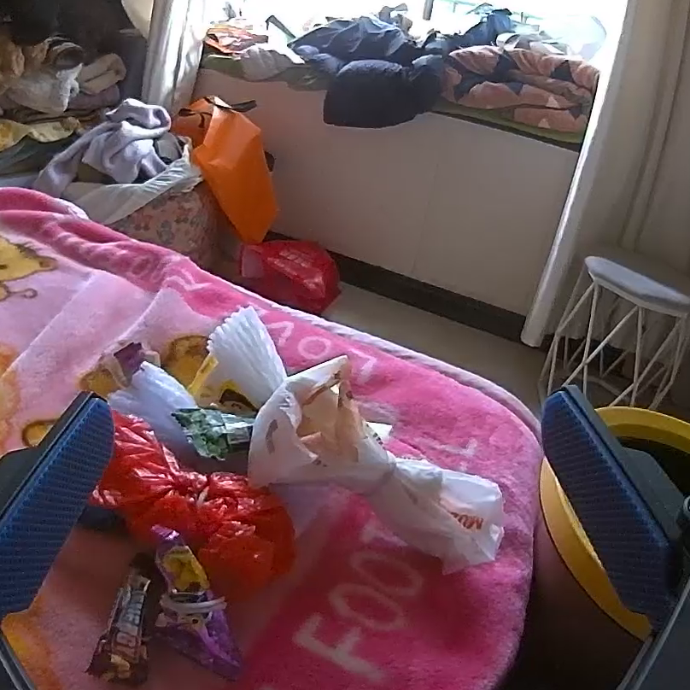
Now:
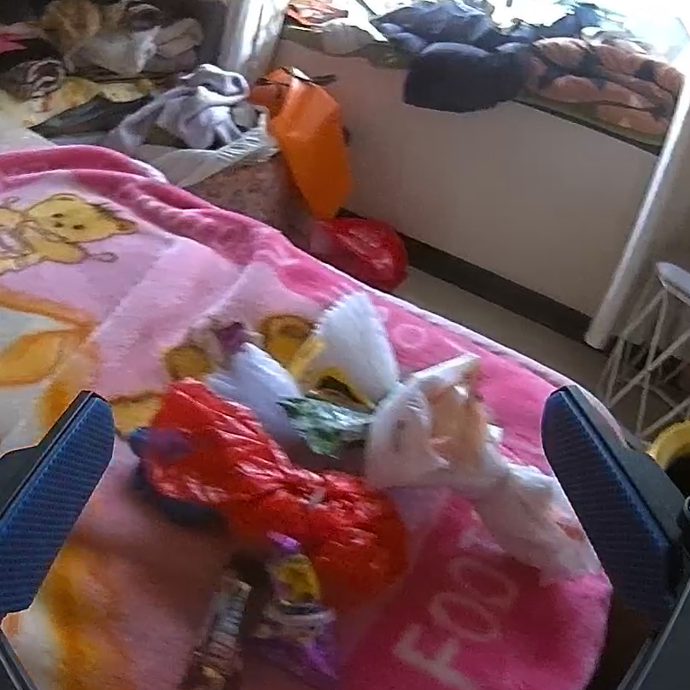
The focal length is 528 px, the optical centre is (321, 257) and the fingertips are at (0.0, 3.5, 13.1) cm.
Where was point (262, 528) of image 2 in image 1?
[155, 525]
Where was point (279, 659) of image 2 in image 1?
[183, 648]
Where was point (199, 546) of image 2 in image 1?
[107, 547]
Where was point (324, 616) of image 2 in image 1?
[213, 604]
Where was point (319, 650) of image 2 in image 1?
[212, 636]
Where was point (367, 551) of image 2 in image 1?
[249, 542]
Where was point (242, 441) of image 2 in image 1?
[136, 449]
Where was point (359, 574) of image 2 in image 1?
[242, 563]
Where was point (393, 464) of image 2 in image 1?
[269, 461]
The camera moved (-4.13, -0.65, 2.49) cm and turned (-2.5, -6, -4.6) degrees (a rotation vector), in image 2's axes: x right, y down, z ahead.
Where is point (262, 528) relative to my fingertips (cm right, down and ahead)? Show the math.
In image 1: (155, 525)
Lens distortion: too large to triangulate
Depth: about 22.1 cm
Right of the camera: about -2.7 cm
Down from the camera: about 12.6 cm
Offset = (right, down, depth) - fingertips = (-2.7, 12.6, 22.1) - (0.0, 3.5, 13.1) = (-2.7, 9.1, 9.0) cm
Between the fingers? no
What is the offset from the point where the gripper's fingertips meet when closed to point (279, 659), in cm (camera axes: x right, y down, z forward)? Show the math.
In image 1: (183, 648)
Lens distortion: noticeable, but triangulation still works here
With the camera's turn undone = (183, 648) rotated by (2.5, 6, 4.6) degrees = (216, 595)
Disparity in y = 595 - 659 = -64 px
Pixels from centre = 595 - 257 = 338 px
Depth = (focal length * move down - pixels from centre * move ahead) / disparity = (528 * (-0.65) - 338 * 2.49) / (-64) = (-343.2 - 841.62) / (-64) = -1184.82 / (-64) = 18.5 cm
Right of the camera: about -1.9 cm
Down from the camera: about 18.0 cm
Offset = (right, down, depth) - fingertips = (-1.9, 18.0, 18.5) - (0.0, 3.5, 13.1) = (-1.9, 14.5, 5.4) cm
Between the fingers? no
